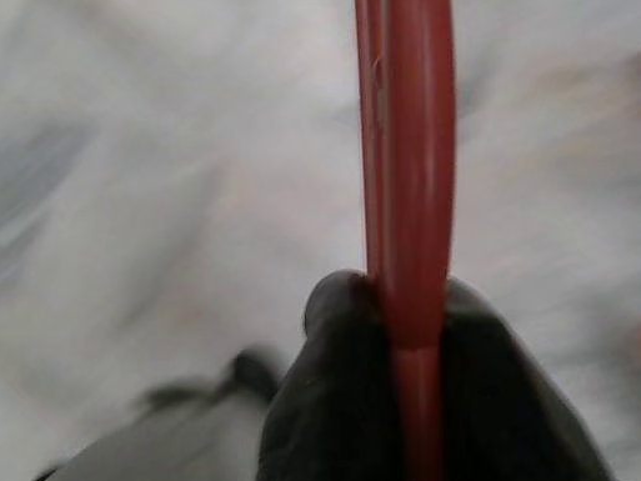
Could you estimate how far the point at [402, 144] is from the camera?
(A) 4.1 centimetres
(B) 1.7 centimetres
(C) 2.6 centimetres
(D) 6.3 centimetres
D
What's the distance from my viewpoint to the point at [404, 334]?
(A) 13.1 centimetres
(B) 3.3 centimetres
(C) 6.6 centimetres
C
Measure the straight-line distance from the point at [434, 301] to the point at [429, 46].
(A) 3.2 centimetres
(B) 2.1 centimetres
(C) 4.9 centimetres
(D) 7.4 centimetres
A
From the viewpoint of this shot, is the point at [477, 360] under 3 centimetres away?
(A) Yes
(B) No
B
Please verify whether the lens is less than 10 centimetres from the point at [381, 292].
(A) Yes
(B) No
A
